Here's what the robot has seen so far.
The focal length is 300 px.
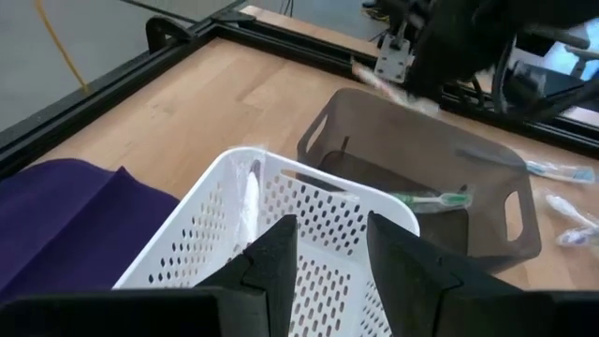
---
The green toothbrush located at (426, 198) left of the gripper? nope
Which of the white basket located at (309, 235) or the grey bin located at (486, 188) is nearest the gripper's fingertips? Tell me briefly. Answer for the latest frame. It's the white basket that's closer.
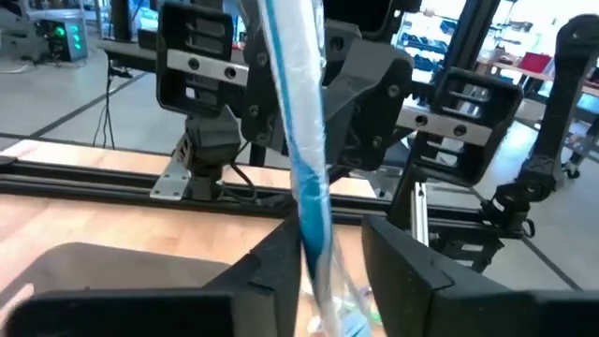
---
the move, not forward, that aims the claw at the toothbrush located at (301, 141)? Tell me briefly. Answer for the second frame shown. Roughly 0.010 m left and 0.036 m up.
